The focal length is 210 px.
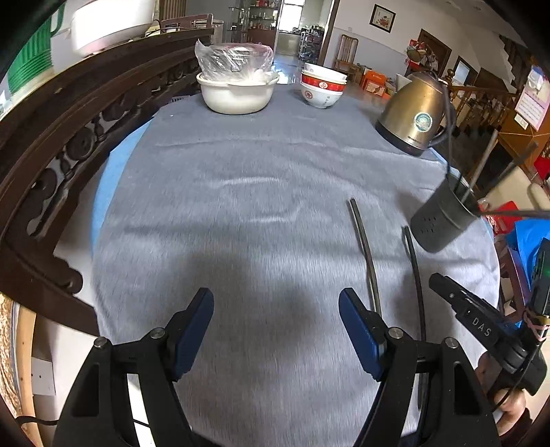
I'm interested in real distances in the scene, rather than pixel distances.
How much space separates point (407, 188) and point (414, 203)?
3.9 centimetres

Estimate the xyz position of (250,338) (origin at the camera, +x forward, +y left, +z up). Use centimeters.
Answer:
(16.9, 2.1, -9.0)

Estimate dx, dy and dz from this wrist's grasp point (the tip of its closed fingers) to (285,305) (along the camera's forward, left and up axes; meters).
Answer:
(0.062, -0.011, -0.032)

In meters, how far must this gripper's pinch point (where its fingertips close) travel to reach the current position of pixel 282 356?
0.078

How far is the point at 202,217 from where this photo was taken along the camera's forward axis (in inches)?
9.28

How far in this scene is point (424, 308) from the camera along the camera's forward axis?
0.681ft

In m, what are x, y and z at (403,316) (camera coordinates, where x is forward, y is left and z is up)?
(0.200, -0.149, -0.094)

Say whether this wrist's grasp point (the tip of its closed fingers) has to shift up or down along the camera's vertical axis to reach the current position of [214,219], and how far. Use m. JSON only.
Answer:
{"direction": "up", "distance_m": 0.054}

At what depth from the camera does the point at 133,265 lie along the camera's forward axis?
0.187 metres

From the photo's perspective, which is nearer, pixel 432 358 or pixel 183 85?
pixel 432 358

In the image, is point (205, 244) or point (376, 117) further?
point (376, 117)

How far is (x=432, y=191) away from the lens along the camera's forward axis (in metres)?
0.355

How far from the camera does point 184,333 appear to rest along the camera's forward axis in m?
0.074

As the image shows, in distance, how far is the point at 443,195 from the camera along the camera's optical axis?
0.208 metres

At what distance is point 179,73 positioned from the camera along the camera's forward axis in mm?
460

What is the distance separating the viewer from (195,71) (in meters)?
0.552

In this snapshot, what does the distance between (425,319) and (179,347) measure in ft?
0.883

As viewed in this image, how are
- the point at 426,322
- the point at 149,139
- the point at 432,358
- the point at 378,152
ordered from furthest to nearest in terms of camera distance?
the point at 378,152, the point at 149,139, the point at 426,322, the point at 432,358

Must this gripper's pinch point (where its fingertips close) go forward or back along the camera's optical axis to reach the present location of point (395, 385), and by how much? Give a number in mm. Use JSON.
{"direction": "back", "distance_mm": 85}

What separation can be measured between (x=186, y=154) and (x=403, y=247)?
354mm

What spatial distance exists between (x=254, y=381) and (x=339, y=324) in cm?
9.7

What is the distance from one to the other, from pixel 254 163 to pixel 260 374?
27.1 centimetres

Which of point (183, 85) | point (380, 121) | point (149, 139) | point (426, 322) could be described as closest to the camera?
point (426, 322)

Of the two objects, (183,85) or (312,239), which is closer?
(312,239)

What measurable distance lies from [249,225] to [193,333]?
0.550ft

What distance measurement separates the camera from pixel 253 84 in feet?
1.043

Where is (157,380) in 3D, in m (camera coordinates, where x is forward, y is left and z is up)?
(0.049, 0.038, -0.047)
